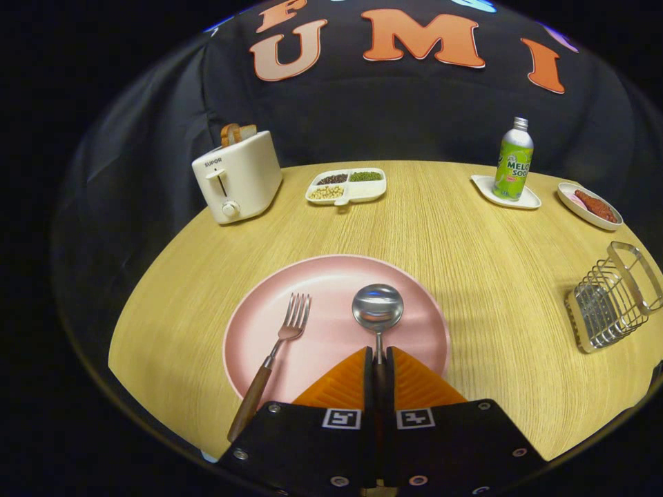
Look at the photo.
Operator: The pink plate at (333, 276) or the cream toaster at (237, 176): which one is nearer the camera?
Robot: the pink plate
Operator: From this vantage point, how far off is the fork at (277, 348)? A rough figure will do.
Robot: about 18 centimeters
Operator: Between the spot at (298, 363) and the divided snack tray at (347, 185), which is at greater depth?
Robot: the divided snack tray at (347, 185)
Operator: Give me the range from the camera to the green bottle at (514, 160). A rough figure will do.
Robot: about 27 centimeters
Operator: How far back from the lens is the spot at (445, 302)? A rough figure will do.
Robot: about 20 centimeters
